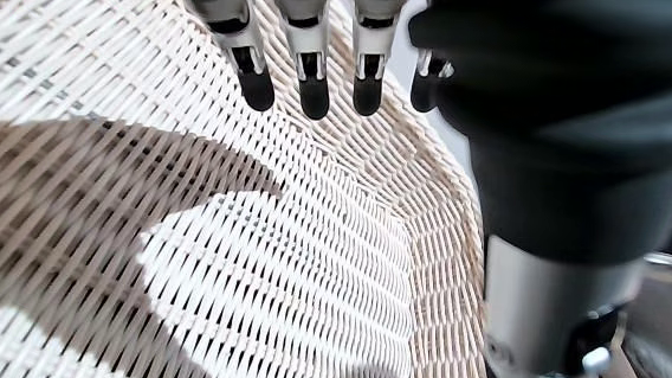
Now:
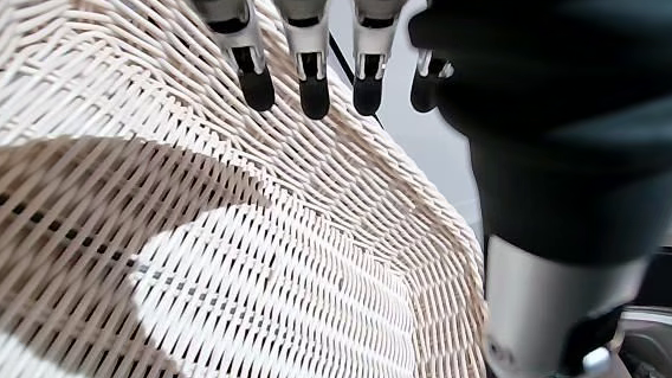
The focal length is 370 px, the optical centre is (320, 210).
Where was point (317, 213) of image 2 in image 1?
[324, 153]
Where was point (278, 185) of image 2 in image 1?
[288, 121]
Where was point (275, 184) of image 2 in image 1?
[284, 120]
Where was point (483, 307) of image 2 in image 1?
[477, 250]
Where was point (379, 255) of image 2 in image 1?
[380, 200]
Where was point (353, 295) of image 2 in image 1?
[354, 231]
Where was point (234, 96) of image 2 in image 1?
hidden
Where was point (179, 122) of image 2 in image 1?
[199, 50]
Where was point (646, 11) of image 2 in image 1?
on the gripper
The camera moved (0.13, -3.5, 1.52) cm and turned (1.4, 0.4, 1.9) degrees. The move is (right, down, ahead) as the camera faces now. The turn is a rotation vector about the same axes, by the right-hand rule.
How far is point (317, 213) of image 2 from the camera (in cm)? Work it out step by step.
Same point in image 1: (324, 153)
Lens distortion: small
Without the rotation = (324, 153) rotated by (-1.4, -0.4, -1.9) degrees = (320, 162)
Parallax in y = 162 - 213 = -51 px
Pixels from centre = 162 - 210 = -48 px
Depth = (focal length * move down - pixels from centre * move ahead) / parallax = (370 * (-3.5) - (-48) * 1.52) / (-51) = (-1295 - (-72.96)) / (-51) = -1222.04 / (-51) = 24.0 cm
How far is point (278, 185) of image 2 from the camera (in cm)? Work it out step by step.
Same point in image 1: (288, 121)
Lens distortion: small
Without the rotation = (288, 121) rotated by (-1.4, -0.4, -1.9) degrees = (283, 132)
Parallax in y = 132 - 185 = -53 px
Pixels from centre = 132 - 210 = -78 px
Depth = (focal length * move down - pixels from centre * move ahead) / parallax = (370 * (-3.5) - (-78) * 1.52) / (-53) = (-1295 - (-118.56)) / (-53) = -1176.44 / (-53) = 22.2 cm
